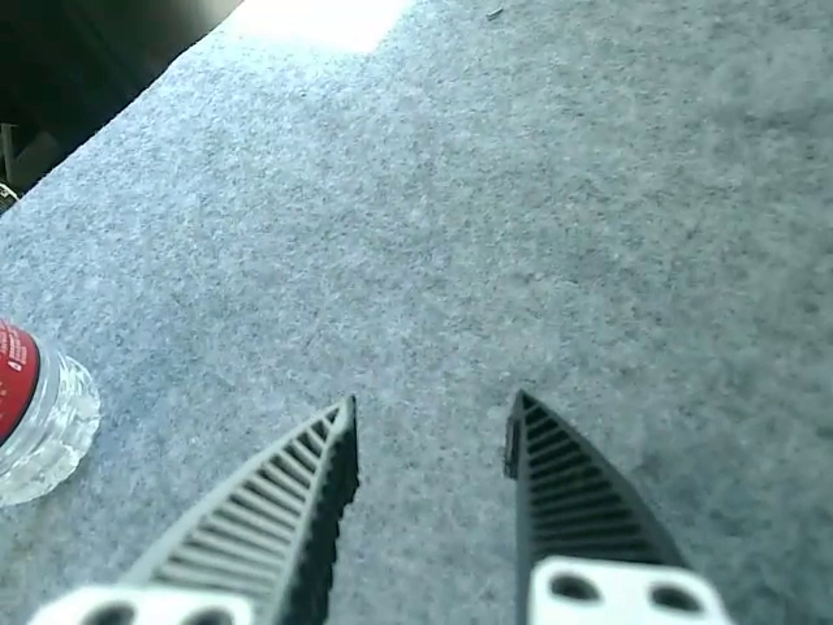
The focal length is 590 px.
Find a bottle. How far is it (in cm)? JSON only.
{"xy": [31, 404], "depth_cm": 20.3}
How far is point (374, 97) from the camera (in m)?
0.293
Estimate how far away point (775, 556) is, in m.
0.146
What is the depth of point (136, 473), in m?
0.217
